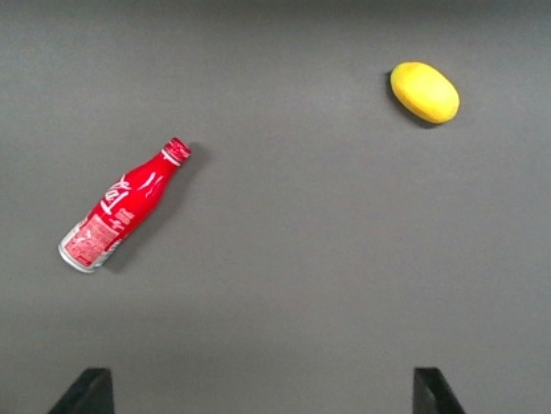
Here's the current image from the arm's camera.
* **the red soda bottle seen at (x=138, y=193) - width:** 48 millimetres
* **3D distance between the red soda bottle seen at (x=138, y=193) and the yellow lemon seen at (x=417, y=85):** 308 millimetres
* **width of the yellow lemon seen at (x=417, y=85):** 47 millimetres
